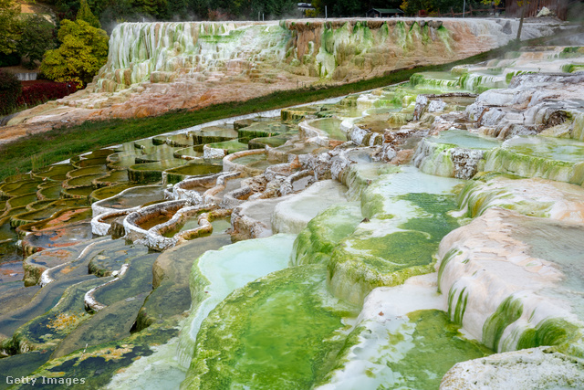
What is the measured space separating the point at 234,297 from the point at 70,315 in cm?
255

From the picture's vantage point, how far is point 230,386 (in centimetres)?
260

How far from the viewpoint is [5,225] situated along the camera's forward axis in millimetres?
10172

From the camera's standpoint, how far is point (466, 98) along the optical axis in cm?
990

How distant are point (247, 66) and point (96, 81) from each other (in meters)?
9.72

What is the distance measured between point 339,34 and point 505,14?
8578mm

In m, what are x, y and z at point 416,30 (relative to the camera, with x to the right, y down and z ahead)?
(5.00, -6.60, 20.30)

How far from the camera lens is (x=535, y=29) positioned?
752 inches

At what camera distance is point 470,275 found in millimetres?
2785

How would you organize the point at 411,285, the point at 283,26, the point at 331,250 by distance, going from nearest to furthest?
the point at 411,285
the point at 331,250
the point at 283,26

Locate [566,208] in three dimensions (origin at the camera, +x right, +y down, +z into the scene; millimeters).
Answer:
(1951, 97, 3596)

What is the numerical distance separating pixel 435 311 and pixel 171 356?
5.92 feet

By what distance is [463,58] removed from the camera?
18688mm

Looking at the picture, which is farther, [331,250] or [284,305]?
[331,250]

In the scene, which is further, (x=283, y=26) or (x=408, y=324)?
(x=283, y=26)

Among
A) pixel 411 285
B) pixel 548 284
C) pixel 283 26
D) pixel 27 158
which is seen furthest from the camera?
pixel 283 26

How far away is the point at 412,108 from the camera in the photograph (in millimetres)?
10891

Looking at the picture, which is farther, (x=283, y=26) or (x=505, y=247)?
(x=283, y=26)

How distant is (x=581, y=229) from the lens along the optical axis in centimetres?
330

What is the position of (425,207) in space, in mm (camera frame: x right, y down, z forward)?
(1218, 116, 4605)

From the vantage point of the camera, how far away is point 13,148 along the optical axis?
54.3ft

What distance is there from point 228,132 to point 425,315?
1301cm

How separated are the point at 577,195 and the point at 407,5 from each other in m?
25.7
